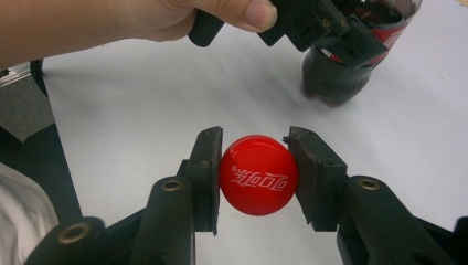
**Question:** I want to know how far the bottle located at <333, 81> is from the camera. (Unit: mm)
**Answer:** 207

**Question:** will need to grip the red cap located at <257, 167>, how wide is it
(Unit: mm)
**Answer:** 30

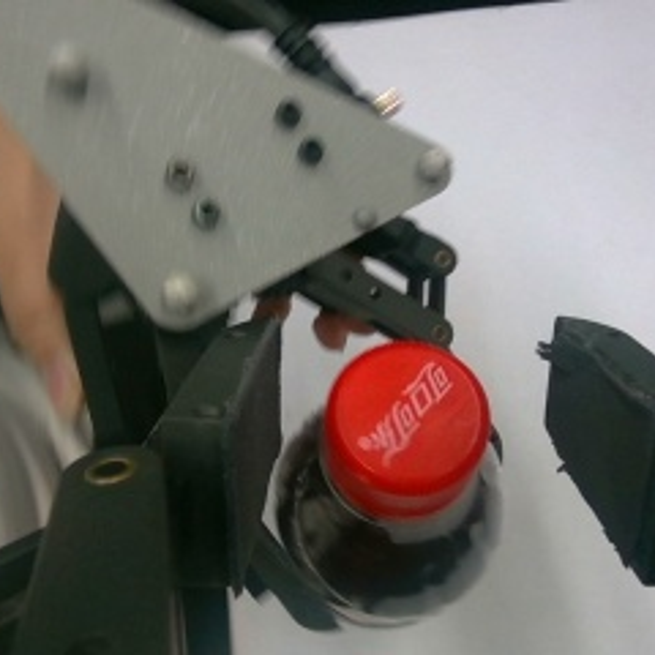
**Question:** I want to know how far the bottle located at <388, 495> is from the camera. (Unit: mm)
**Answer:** 107

